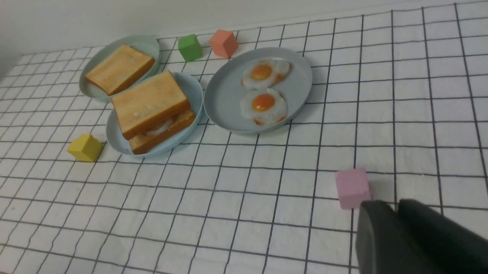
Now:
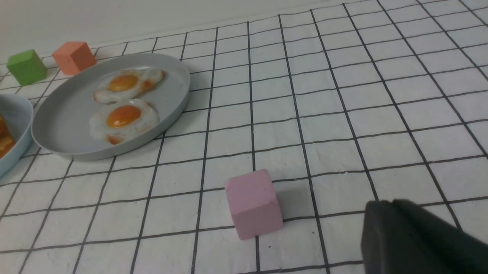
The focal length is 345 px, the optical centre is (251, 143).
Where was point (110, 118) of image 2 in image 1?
[254, 103]
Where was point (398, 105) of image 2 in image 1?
[478, 123]
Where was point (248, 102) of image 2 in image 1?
[355, 102]
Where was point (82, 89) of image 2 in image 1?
[231, 73]
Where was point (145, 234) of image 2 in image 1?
[281, 193]
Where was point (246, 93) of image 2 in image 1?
[354, 92]
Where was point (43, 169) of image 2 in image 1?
[213, 136]
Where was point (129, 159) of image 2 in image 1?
[268, 137]
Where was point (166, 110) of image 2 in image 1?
[293, 101]
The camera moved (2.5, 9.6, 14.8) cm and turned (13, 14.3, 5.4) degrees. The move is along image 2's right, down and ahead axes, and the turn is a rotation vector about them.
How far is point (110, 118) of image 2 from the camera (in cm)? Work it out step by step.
Same point in image 1: (254, 103)
Lens distortion: small
Without the rotation = (254, 103) rotated by (-13, -14.3, -5.4) degrees = (166, 186)
Parallax in y = 186 - 118 = 68 px
Pixels from centre = 186 - 143 = 43 px
Depth = (focal length · move down - pixels from centre · move ahead) / parallax = (345 · 9.6 - 43 · 14.8) / 68 = (3312 - 636.4) / 68 = 2675.6 / 68 = 39.3 cm
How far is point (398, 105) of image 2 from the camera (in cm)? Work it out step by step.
Same point in image 1: (478, 123)
Lens distortion: small
Without the rotation = (478, 123) rotated by (-13, -14.3, -5.4) degrees = (372, 185)
Parallax in y = 185 - 105 = 80 px
Pixels from centre = 185 - 143 = 42 px
Depth = (focal length · move down - pixels from centre · move ahead) / parallax = (345 · 9.6 - 42 · 14.8) / 80 = (3312 - 621.6) / 80 = 2690.4 / 80 = 33.6 cm
